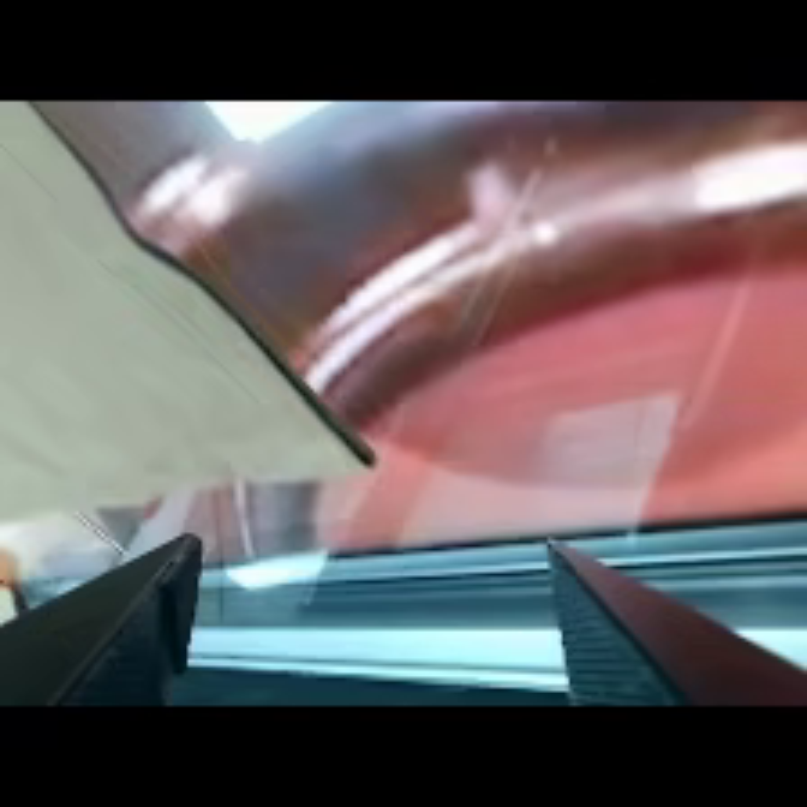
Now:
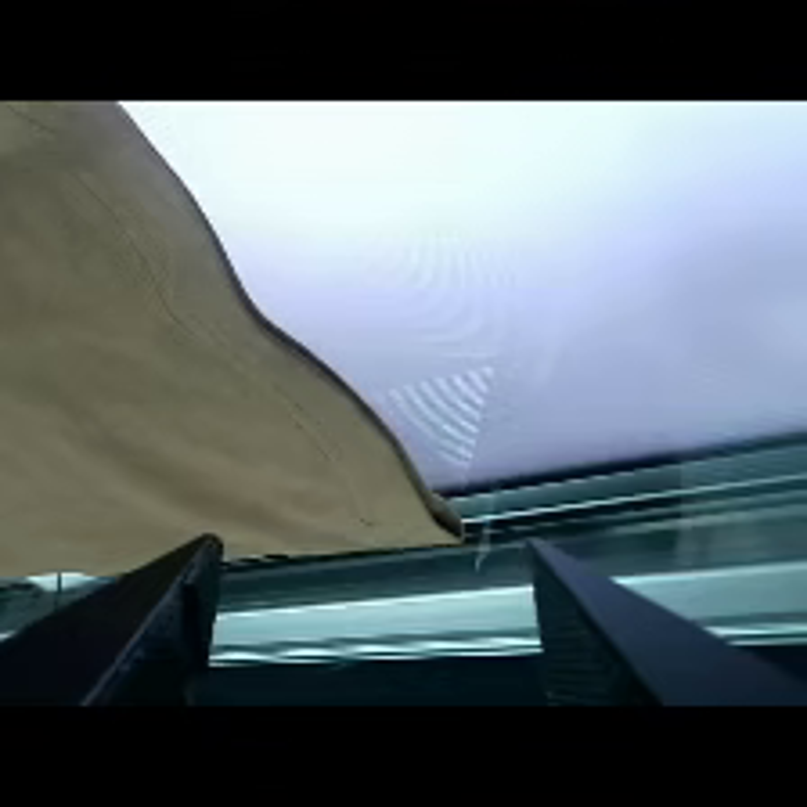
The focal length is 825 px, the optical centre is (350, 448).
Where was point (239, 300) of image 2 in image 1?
moved
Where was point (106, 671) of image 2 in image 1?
on the gripper
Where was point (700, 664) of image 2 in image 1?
on the gripper
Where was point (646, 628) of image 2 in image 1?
on the gripper
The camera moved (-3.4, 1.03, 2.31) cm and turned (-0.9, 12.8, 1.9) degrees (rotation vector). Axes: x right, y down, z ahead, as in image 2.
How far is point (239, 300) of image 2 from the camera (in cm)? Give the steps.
Same point in image 1: it moved, so can't triangulate
Depth by eye ≈ 21.7 cm
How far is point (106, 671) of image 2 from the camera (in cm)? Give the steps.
Same point in image 1: it moves with the camera, so can't triangulate
Depth by eye ≈ 11.3 cm
